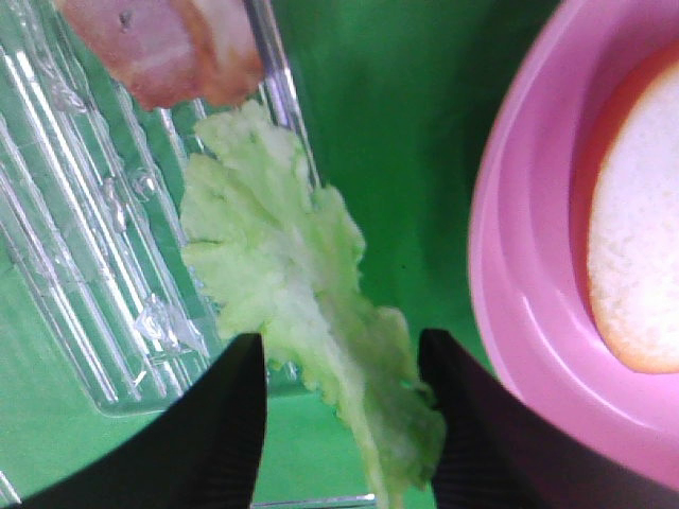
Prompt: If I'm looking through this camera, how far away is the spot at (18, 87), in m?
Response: 0.164 m

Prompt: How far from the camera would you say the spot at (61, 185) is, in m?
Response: 0.177 m

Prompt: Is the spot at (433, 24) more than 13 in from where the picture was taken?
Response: no

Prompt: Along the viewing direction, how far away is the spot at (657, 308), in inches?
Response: 5.8 in

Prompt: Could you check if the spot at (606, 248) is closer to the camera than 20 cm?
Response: yes

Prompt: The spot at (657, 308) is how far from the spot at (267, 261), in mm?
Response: 110 mm

